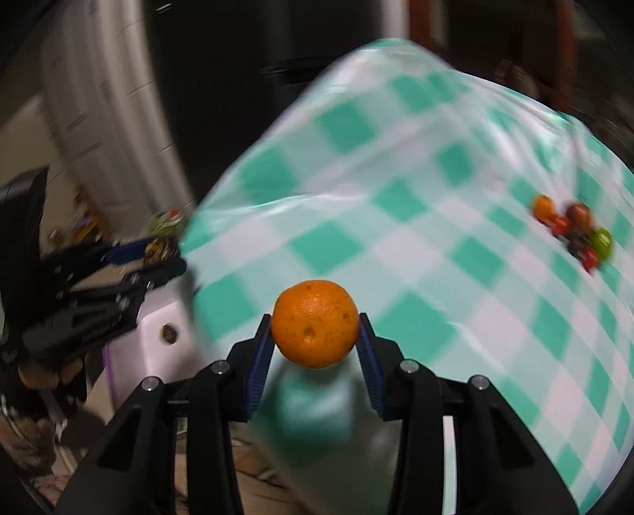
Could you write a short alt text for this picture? A black robot gripper holds an orange fruit above a table with a green and white checked cover.
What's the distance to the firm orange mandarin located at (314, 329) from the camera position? 0.095 metres, roughly.
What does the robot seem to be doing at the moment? It seems to be picking up or moving a piece of fruit with its gripper.
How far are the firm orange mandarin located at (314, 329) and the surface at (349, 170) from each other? Roughly 0.227 metres in a straight line.
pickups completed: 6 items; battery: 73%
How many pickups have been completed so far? 6 items
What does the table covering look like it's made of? It looks like thin, shiny plastic or vinyl.
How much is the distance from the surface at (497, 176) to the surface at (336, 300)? About 0.370 metres, straight-line.
